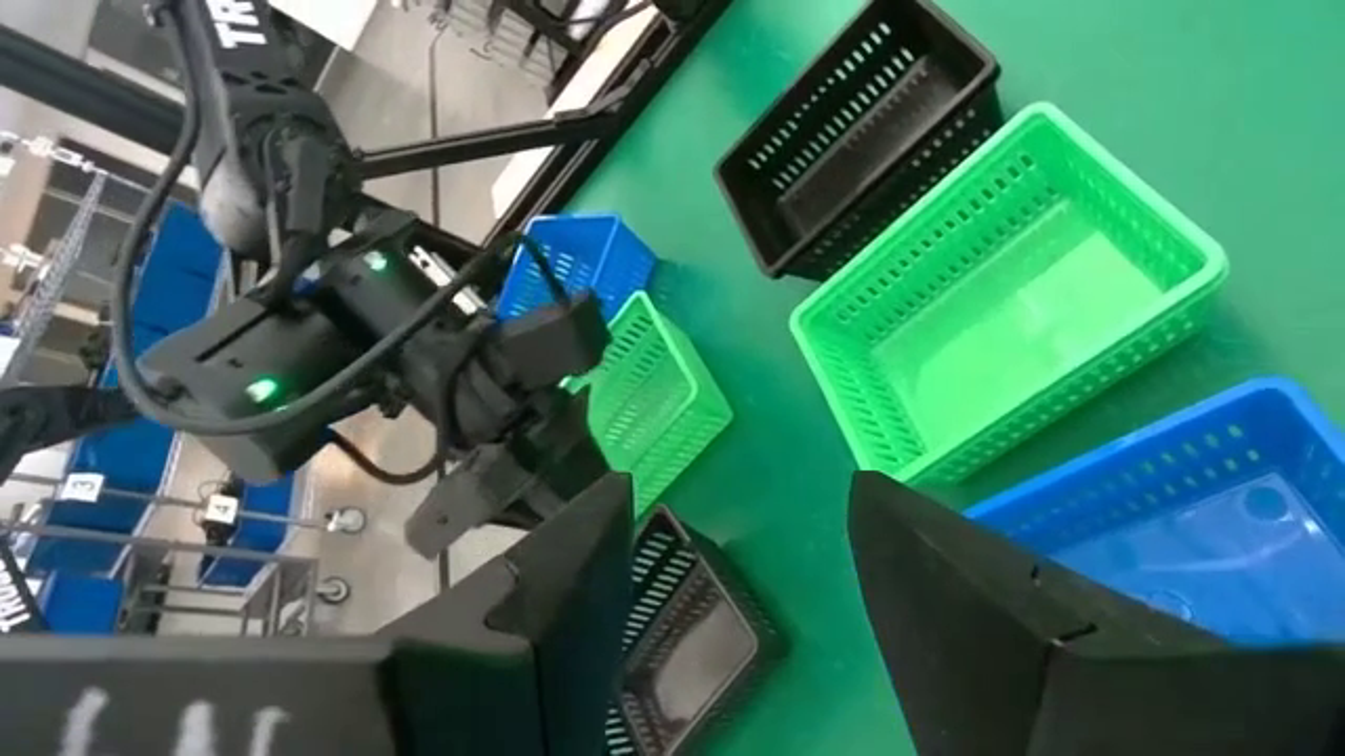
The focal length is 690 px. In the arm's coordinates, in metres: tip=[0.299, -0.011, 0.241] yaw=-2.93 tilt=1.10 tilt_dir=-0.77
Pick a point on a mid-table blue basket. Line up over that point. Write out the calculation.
Mid-table blue basket: at (1177, 505)
Where the gripper would land: (1179, 632)
Gap right in the picture ~ 0.016 m
Gap up in the picture ~ 0.044 m
Picture right, in the arm's axes = (cos(yaw), sin(yaw)) = (cos(-2.93), sin(-2.93)) = (-0.978, -0.210)
Picture up, in the arm's axes = (-sin(yaw), cos(yaw)) = (0.210, -0.978)
Move = gap right * picture right + gap up * picture up = 0.016 * (-0.978, -0.210) + 0.044 * (0.210, -0.978) = (-0.006, -0.046) m
New position = tip + move = (0.299, -0.011) + (-0.006, -0.046) = (0.293, -0.057) m
Distance to move = sqrt((-0.006)**2 + (-0.046)**2) = 0.046 m
Already lined up (within 0.02 m)? 0.046 >= 0.02, so no
